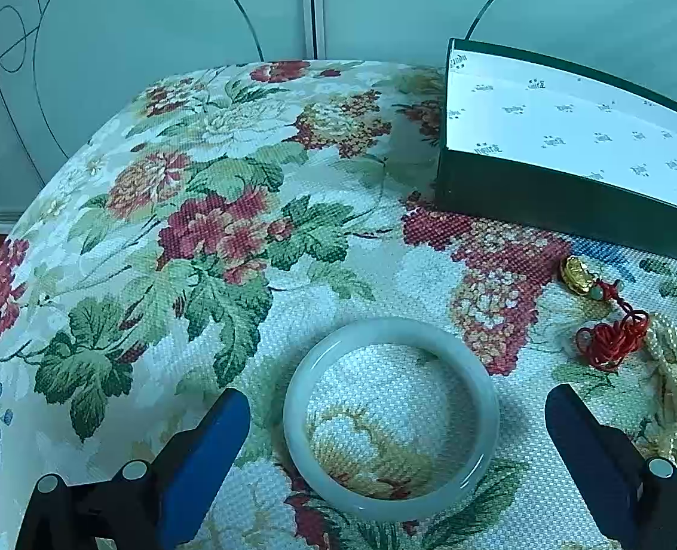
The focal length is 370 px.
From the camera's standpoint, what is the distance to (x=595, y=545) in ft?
0.242

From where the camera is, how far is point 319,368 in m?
0.128

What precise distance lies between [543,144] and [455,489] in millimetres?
219

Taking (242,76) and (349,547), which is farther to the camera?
(242,76)

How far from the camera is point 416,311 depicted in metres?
0.139

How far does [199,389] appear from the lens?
0.127 meters

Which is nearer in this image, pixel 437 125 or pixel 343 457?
pixel 343 457

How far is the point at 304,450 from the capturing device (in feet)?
0.353

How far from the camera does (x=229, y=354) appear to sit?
0.135 meters

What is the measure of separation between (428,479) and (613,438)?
0.059 m

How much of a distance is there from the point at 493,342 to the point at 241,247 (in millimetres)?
118

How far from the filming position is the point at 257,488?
10.3 centimetres

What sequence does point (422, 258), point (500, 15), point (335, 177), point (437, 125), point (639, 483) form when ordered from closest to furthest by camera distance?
point (639, 483), point (422, 258), point (335, 177), point (437, 125), point (500, 15)

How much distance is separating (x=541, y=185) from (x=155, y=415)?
0.188 meters

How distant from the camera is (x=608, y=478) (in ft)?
0.187

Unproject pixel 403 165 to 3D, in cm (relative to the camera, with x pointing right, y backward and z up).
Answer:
(3.6, -19.9, 6.2)

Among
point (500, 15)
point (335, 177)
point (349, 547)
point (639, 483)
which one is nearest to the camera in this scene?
point (639, 483)

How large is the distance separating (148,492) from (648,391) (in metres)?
0.175

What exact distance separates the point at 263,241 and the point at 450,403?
0.109 m

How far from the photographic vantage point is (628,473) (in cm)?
5.2

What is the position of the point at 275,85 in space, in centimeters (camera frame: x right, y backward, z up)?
(-6.1, -29.4, 16.7)

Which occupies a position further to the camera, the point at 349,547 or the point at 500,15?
the point at 500,15

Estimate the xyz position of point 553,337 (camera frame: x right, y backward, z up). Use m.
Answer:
(0.085, -0.126, -0.025)
